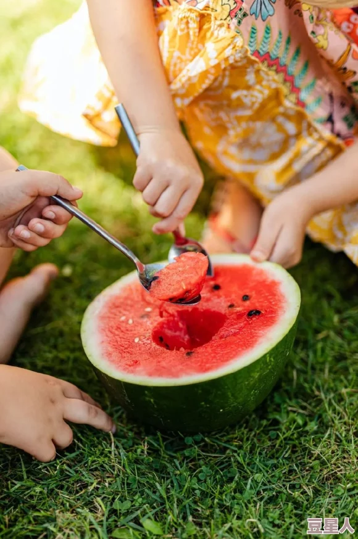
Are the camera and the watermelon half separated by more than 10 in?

yes

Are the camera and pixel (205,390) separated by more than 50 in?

no

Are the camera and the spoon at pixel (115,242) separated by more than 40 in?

no

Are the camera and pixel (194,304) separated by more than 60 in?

no

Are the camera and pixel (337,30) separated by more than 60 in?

no

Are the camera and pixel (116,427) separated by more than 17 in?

yes

